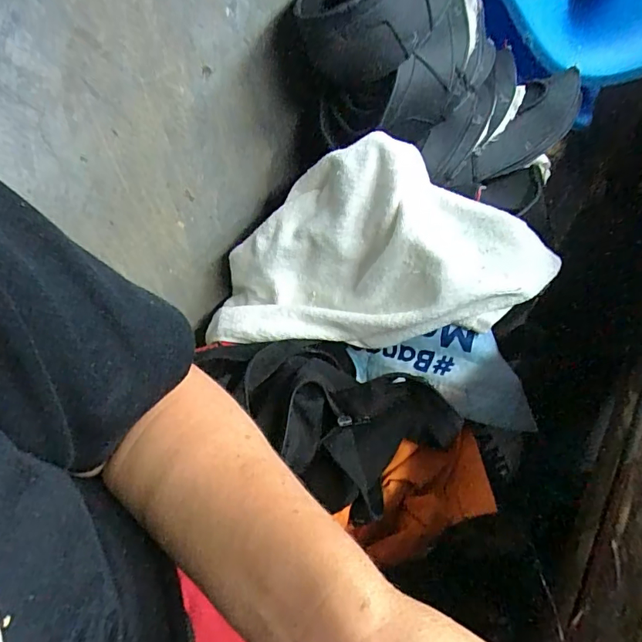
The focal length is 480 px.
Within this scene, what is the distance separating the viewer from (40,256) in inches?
7.84

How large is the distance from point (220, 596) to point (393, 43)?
0.535m

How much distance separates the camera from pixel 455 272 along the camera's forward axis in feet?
1.491

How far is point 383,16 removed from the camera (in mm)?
491

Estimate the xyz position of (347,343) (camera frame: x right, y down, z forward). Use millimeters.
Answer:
(30, 25, 527)

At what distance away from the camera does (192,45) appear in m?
0.474

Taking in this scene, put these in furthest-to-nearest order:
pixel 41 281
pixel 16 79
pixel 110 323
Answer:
pixel 16 79
pixel 110 323
pixel 41 281

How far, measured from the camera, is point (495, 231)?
0.457 metres

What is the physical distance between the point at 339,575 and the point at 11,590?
0.358 feet

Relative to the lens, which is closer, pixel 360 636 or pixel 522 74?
pixel 360 636

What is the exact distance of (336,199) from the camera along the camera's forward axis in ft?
1.651

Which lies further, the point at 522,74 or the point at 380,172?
the point at 522,74

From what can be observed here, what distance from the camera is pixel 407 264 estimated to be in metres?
0.473

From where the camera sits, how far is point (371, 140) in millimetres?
487

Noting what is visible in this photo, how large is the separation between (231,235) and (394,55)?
287 millimetres

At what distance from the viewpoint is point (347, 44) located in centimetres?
50.9

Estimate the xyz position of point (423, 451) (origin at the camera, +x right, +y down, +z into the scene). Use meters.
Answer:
(0.094, 0.120, 0.438)

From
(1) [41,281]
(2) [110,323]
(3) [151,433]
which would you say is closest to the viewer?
(1) [41,281]

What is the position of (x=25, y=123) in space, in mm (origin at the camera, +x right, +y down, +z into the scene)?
(-239, -160, 384)

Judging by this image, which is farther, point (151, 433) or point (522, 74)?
point (522, 74)

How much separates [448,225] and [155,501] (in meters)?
0.357

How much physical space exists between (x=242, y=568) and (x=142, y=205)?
16.34 inches

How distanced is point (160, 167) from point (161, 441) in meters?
0.350
